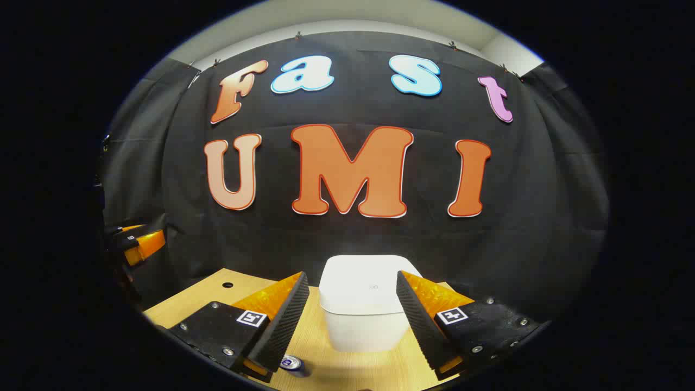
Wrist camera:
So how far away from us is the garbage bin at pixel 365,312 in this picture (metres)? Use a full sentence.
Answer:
Relative to the camera, the garbage bin at pixel 365,312 sits at a depth of 0.230 metres.
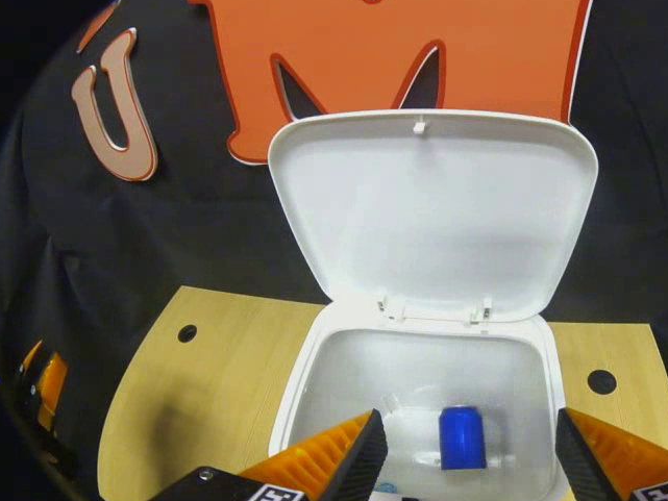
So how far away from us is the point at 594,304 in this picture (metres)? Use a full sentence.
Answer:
Relative to the camera, the point at 594,304 sits at a depth of 0.423 metres.
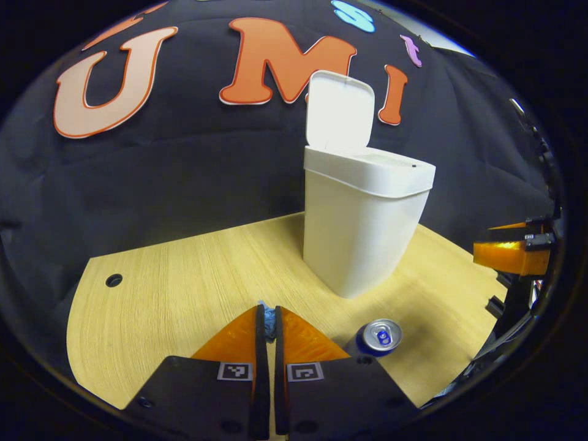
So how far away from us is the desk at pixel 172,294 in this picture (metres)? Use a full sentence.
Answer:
Relative to the camera, the desk at pixel 172,294 sits at a depth of 0.382 metres.
